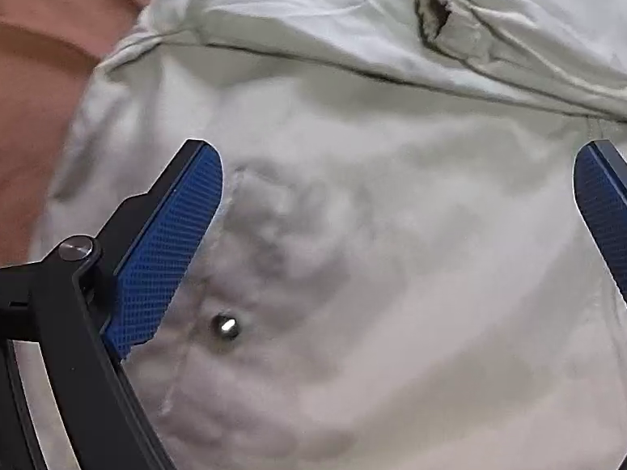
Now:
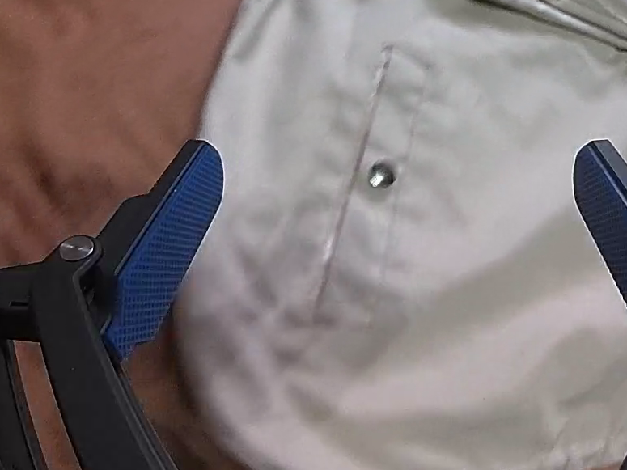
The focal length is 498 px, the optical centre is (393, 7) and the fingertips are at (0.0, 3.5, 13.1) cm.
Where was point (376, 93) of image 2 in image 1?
[222, 228]
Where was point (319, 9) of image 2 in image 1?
[166, 118]
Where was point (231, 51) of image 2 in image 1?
[52, 190]
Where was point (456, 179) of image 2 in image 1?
[322, 324]
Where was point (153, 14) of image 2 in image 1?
out of view
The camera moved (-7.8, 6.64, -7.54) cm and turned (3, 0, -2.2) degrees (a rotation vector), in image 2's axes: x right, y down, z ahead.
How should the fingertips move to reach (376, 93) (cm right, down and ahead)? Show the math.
Same point in image 1: (222, 228)
Lens distortion: too large to triangulate
Depth ≈ 29.3 cm
Right of the camera = (x - centre x) * depth / focal length = (376 - 393) * 29.3 / 498 = -1.0 cm
Down from the camera = (y - centre y) * depth / focal length = (93 - 7) * 29.3 / 498 = 5.1 cm
Offset = (right, down, depth) - fingertips = (-1.0, 5.1, 29.3) - (0.0, 3.5, 13.1) = (-1.0, 1.6, 16.2) cm
If I closed now, would that point be between the fingertips? no
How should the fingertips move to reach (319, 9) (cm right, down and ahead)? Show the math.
Same point in image 1: (166, 118)
Lens distortion: too large to triangulate
Depth ≈ 31.5 cm
Right of the camera = (x - centre x) * depth / focal length = (319 - 393) * 31.5 / 498 = -4.7 cm
Down from the camera = (y - centre y) * depth / focal length = (9 - 7) * 31.5 / 498 = 0.1 cm
Offset = (right, down, depth) - fingertips = (-4.7, 0.1, 31.5) - (0.0, 3.5, 13.1) = (-4.7, -3.4, 18.4) cm
If I closed now, would that point be between the fingertips? no
